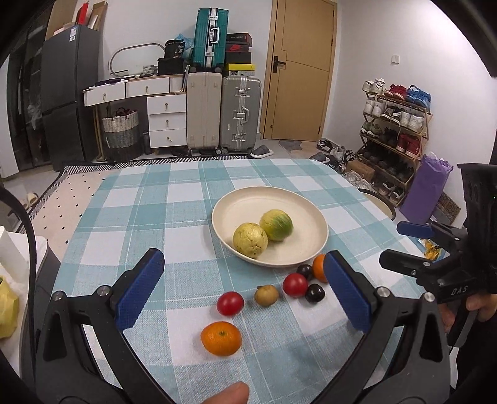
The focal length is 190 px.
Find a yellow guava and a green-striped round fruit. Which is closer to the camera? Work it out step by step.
Yellow guava: pixel (250, 240), depth ~ 27.1 cm
Green-striped round fruit: pixel (276, 225), depth ~ 30.8 cm
Depths: 27.1 < 30.8
Closer: yellow guava
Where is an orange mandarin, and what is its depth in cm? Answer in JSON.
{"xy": [221, 337], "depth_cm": 15.2}
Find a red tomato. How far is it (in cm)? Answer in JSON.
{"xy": [230, 303], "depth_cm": 19.8}
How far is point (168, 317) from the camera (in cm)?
19.7
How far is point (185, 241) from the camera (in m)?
0.32
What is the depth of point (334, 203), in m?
0.47
